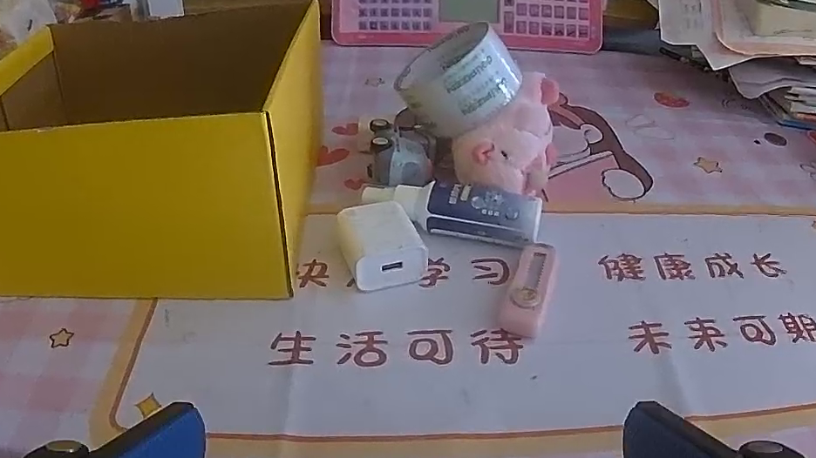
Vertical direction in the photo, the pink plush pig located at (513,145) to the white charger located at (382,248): down.
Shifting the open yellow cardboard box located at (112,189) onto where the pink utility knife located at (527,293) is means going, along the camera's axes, 0.227 m right, 0.057 m down and 0.027 m forward.
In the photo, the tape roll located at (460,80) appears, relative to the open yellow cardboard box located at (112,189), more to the right.
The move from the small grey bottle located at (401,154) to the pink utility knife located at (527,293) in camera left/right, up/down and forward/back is 0.070 m right, 0.090 m down and 0.085 m back.
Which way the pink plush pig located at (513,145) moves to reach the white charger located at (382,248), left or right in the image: left.
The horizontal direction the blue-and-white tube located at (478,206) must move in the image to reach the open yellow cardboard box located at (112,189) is left.
